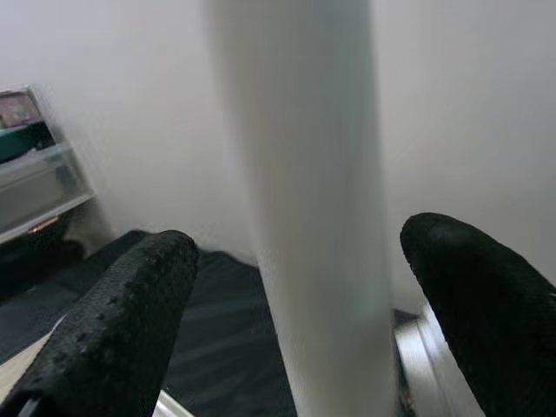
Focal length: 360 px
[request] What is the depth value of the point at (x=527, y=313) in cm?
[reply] roughly 6.2cm
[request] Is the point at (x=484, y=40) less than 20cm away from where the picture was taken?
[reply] no
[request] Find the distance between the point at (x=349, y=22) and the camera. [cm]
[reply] roughly 6.7cm
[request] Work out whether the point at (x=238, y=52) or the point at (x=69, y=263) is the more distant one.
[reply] the point at (x=69, y=263)
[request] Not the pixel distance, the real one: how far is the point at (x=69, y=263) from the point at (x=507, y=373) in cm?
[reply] roughly 102.3cm
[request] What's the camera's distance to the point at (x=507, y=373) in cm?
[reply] roughly 6.3cm
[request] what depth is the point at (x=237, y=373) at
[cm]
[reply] roughly 43.0cm
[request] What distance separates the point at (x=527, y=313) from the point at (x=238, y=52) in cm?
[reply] roughly 7.2cm
